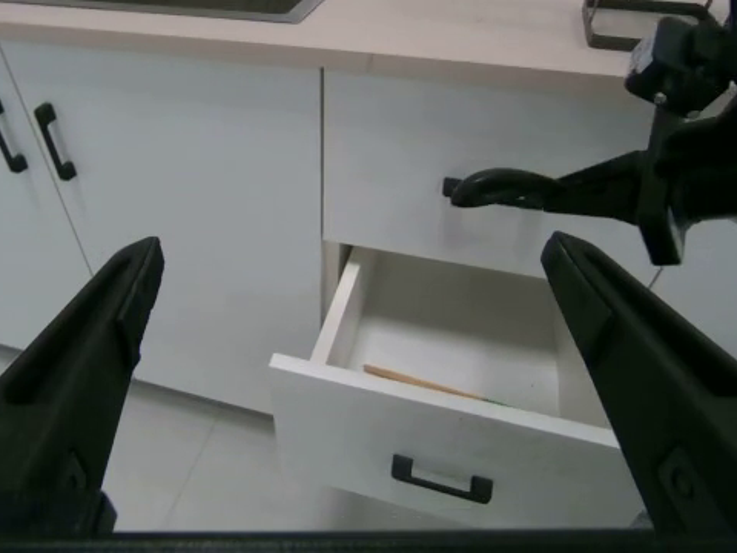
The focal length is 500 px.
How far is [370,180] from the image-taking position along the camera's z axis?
55.7cm

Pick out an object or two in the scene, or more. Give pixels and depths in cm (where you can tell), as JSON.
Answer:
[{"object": "spoon", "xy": [505, 189]}, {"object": "drawer", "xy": [446, 446], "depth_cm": 49.8}]

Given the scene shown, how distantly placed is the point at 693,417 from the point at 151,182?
637 millimetres

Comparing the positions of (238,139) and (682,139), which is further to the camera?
(238,139)

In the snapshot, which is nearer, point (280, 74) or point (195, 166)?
point (280, 74)

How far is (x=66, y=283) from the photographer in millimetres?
777

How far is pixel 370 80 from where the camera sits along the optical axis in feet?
1.60

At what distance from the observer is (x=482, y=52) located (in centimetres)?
47.1

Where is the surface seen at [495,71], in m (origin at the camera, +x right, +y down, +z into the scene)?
(0.107, -0.176, 0.451)

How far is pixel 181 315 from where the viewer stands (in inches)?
30.19

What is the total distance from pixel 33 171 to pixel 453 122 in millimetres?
551

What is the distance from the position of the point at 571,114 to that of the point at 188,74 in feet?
1.24

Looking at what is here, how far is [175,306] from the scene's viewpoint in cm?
75.6

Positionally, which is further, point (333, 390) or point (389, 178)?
point (389, 178)

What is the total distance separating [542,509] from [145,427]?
745 millimetres

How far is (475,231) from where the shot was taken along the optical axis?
22.65 inches

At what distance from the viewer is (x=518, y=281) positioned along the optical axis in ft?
2.72

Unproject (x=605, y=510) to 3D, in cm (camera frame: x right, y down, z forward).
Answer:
(23.0, 23.0, 51.5)
